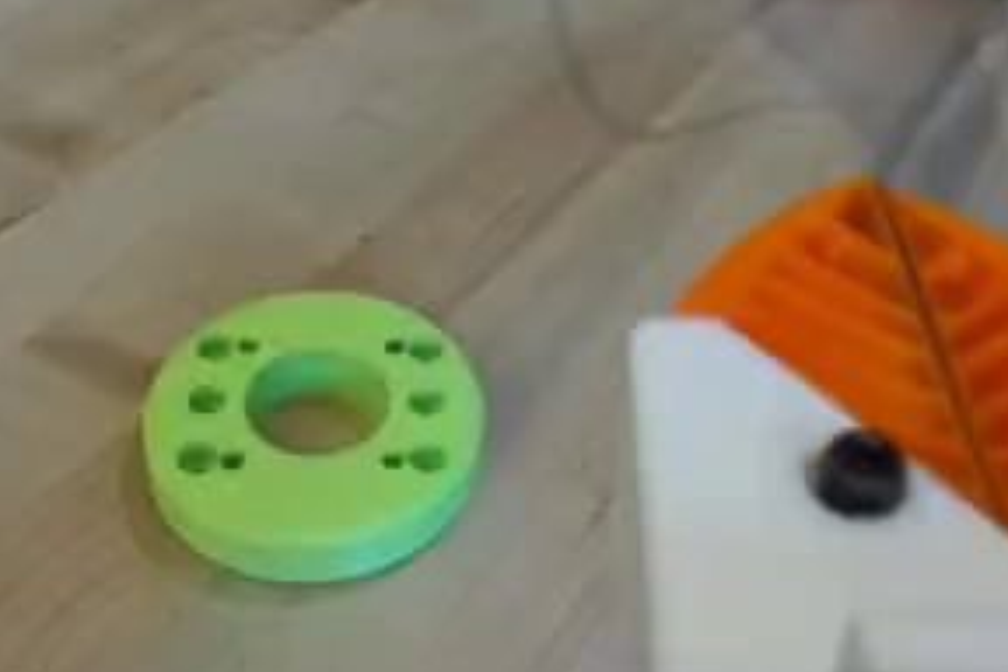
Query: Could a parallel gripper set to 5 centimeters close around the green disc? True or false?
Result: false
